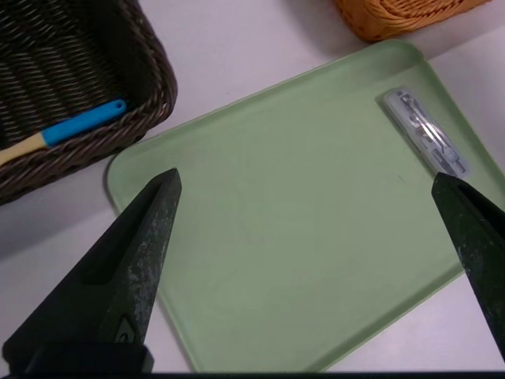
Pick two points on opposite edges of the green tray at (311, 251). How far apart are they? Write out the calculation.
Real size ≈ 27.1 cm
Edge pixels: (263, 91), (378, 330)
Size in the image = √((378 − 263)² + (330 − 91)²) = 265 px
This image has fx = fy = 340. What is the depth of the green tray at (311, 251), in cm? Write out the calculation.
Distance from the camera = focal length × real size ÷ size in the image = 340 × 27.1 ÷ 265 = 34.8 cm
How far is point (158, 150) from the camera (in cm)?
33.9
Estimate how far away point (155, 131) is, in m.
0.34
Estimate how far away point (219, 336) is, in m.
0.30
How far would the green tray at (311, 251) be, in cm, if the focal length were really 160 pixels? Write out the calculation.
Distance from the camera = focal length × real size ÷ size in the image = 160 × 27.1 ÷ 265 = 16.4 cm
